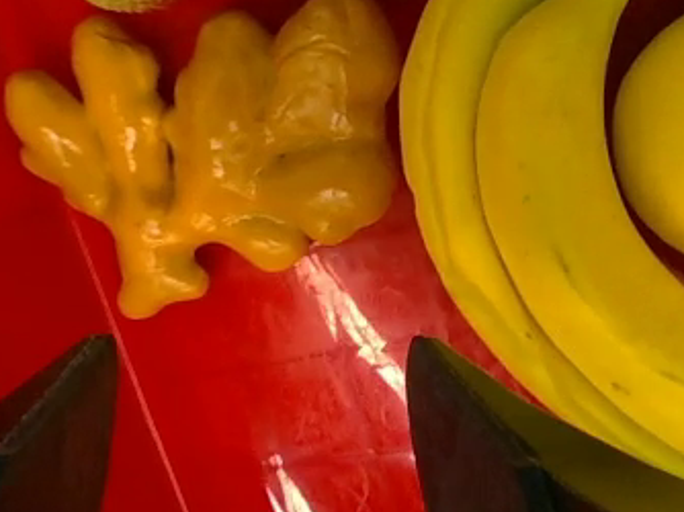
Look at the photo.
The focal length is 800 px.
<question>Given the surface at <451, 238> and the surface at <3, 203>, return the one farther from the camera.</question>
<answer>The surface at <3, 203>.</answer>
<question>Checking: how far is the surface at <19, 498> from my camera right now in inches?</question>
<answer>About 3.4 in.</answer>
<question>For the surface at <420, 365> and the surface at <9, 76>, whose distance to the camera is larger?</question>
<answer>The surface at <9, 76>.</answer>
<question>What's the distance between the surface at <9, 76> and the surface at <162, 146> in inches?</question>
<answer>About 2.2 in.</answer>
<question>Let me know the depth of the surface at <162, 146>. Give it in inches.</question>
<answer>About 9.7 in.</answer>
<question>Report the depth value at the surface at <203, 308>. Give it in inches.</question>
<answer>About 11.0 in.</answer>
